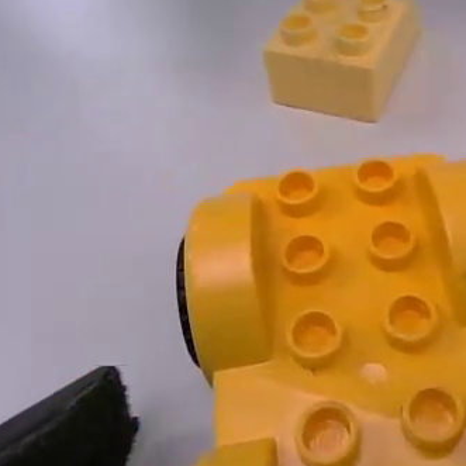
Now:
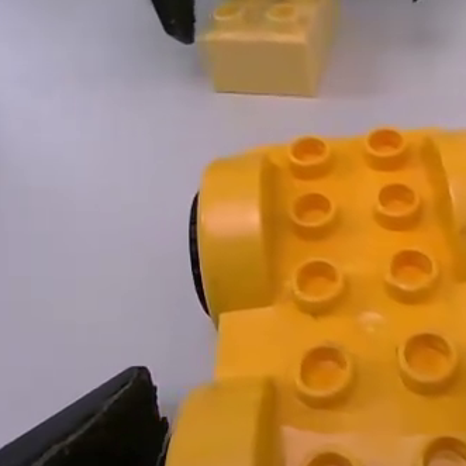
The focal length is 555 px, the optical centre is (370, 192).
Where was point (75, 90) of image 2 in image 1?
[140, 82]
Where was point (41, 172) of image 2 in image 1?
[93, 166]
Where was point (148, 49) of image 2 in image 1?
[217, 46]
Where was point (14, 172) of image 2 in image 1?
[69, 162]
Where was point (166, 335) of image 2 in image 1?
[181, 369]
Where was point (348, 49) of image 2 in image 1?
[419, 73]
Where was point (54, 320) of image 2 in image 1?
[78, 330]
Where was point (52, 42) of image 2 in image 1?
[128, 27]
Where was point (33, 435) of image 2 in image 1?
on the gripper
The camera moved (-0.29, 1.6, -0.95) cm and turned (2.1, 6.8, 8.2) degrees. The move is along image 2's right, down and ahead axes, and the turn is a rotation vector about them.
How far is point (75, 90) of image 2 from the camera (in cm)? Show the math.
Match in image 1: (140, 82)
Lens distortion: small
Without the rotation = (140, 82) rotated by (-2.1, -6.8, -8.2) degrees = (47, 137)
Disparity in y = 137 - 90 = 47 px
Pixels from centre = 137 - 192 = -55 px
Depth = (focal length × move down - pixels from centre × move ahead) / disparity = (555 × 1.6 - (-55) × (-0.95)) / 47 = (888 - 52.25) / 47 = 835.75 / 47 = 17.8 cm
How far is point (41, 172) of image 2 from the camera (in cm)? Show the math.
Match in image 1: (93, 166)
Lens distortion: small
Without the rotation = (93, 166) rotated by (-2.1, -6.8, -8.2) degrees = (6, 233)
Disparity in y = 233 - 172 = 61 px
Pixels from centre = 233 - 192 = 41 px
Depth = (focal length × move down - pixels from centre × move ahead) / disparity = (555 × 1.6 - 41 × (-0.95)) / 61 = (888 - (-38.95)) / 61 = 926.95 / 61 = 15.2 cm
